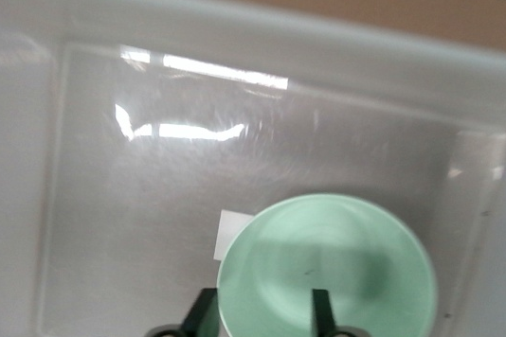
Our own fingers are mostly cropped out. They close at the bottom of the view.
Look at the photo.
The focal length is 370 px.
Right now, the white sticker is 3.9 inches from the gripper tips.
